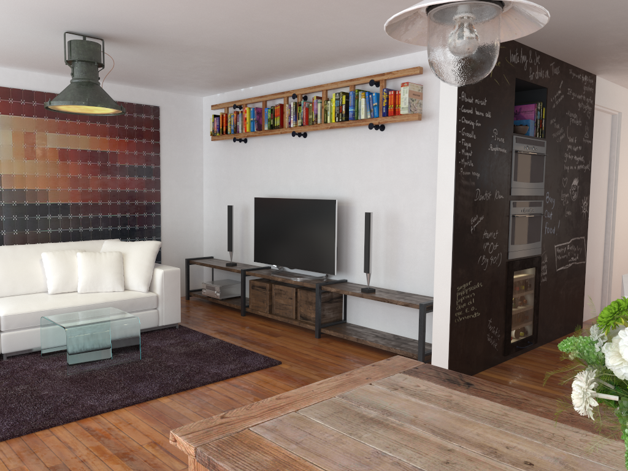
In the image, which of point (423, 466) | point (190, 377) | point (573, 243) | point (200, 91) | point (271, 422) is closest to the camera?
point (423, 466)

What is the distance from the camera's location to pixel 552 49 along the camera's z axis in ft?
14.4

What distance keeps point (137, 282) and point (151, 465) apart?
2553 millimetres

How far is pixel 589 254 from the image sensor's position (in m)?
5.76

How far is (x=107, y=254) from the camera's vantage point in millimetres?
5032

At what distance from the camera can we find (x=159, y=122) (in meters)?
6.45

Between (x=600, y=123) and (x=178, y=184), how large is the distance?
482 centimetres

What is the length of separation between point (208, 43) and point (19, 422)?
9.81 ft

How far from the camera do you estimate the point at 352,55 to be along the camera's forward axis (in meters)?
4.64

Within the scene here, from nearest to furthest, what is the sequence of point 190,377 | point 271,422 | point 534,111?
1. point 271,422
2. point 190,377
3. point 534,111

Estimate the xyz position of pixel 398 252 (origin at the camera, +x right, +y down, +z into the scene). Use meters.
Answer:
(0.74, 0.15, 4.74)

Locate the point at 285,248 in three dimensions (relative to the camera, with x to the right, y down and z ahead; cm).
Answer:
(-29, 13, 554)

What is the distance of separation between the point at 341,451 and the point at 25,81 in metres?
5.49

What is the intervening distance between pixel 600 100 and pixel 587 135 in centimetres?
49

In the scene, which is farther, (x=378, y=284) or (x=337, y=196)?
(x=337, y=196)

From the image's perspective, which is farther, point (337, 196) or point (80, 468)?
point (337, 196)

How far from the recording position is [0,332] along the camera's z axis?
13.7 feet

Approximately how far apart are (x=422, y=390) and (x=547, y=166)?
3.57 metres

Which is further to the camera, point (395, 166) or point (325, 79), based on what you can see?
point (325, 79)

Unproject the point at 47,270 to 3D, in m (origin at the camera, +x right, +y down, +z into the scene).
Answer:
(-2.35, 0.31, 4.80)

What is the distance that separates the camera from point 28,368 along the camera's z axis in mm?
4010

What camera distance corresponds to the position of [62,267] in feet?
15.9

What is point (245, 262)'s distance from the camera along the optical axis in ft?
20.9
